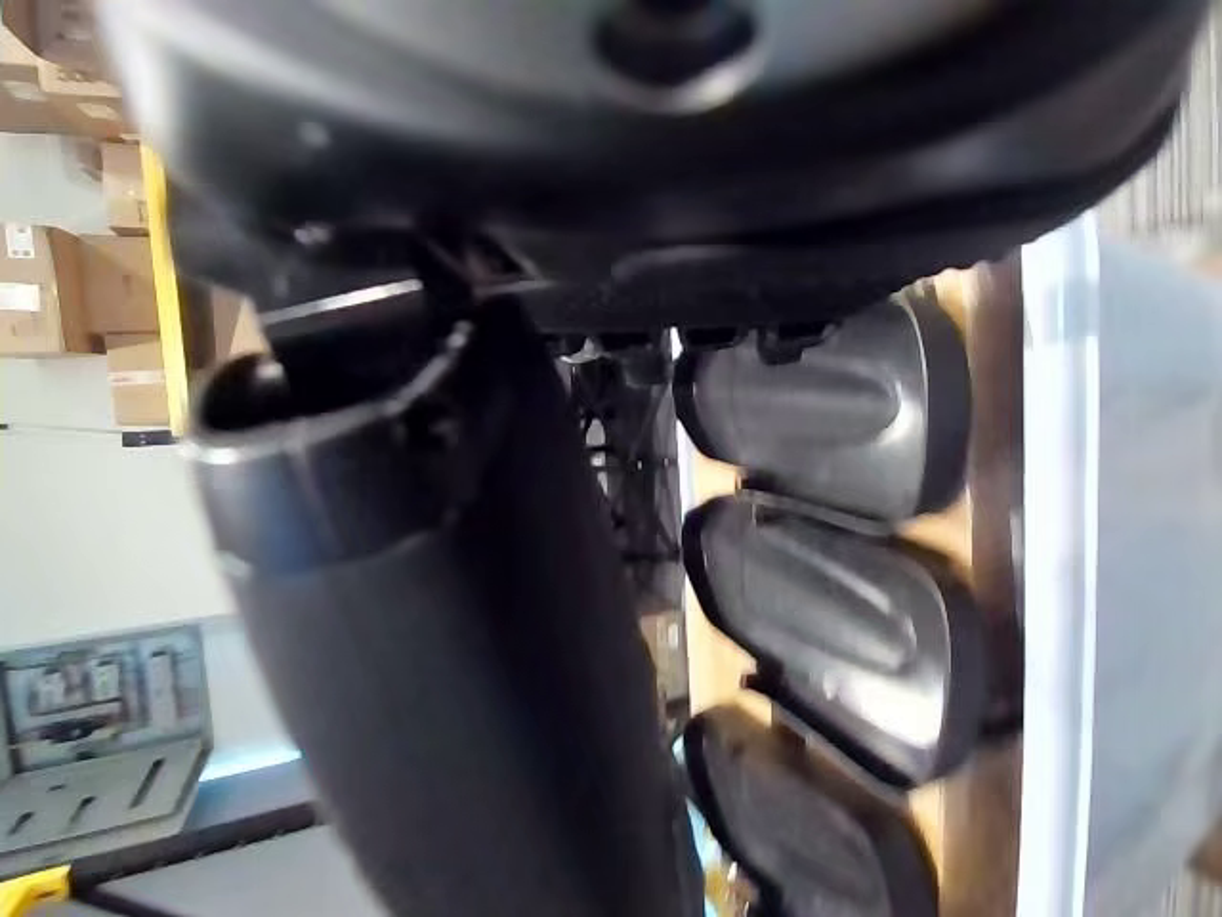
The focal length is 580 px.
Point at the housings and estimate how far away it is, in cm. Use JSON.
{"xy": [821, 612], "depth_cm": 37.3}
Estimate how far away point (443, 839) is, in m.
0.062
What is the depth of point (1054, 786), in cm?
29.8
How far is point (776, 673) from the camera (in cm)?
42.0
